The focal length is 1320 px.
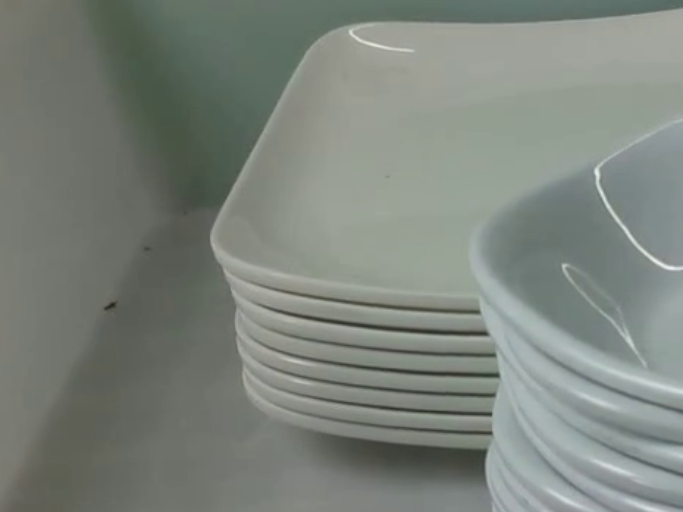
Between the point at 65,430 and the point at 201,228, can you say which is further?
the point at 201,228

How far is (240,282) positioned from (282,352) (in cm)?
2.4

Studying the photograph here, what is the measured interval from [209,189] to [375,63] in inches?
4.97

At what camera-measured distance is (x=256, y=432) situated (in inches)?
18.19

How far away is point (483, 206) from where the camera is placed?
463mm

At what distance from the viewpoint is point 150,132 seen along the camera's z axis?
2.056ft

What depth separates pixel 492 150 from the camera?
0.499m

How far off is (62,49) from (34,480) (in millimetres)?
191

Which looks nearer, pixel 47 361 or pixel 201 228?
pixel 47 361

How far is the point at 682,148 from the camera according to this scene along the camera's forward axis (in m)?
0.308

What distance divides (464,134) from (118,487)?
0.607ft

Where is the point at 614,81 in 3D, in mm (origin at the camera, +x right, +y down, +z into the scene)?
(110, -72, 537)

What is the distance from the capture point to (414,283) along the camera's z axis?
418 millimetres

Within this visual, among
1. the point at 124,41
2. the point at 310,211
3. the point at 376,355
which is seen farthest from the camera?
the point at 124,41

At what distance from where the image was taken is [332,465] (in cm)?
43.4

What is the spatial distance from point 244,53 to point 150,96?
0.047m

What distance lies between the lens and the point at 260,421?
468mm

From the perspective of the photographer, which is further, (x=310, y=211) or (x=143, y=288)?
(x=143, y=288)

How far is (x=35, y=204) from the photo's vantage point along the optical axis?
51.6 centimetres

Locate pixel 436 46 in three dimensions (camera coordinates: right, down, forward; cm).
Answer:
(4.0, -8.8, 56.3)

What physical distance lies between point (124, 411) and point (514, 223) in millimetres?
243

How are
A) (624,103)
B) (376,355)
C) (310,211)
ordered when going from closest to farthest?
1. (376,355)
2. (310,211)
3. (624,103)

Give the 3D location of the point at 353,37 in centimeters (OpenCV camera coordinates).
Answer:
(0.6, -9.0, 56.3)
